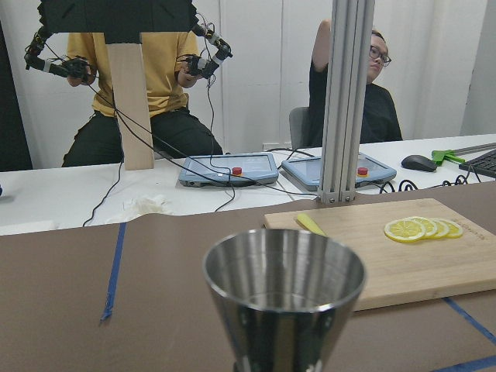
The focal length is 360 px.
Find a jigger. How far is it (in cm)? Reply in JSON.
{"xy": [287, 287], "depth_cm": 14.5}
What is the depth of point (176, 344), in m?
0.376
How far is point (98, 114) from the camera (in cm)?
153.4
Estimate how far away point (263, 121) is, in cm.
261.8
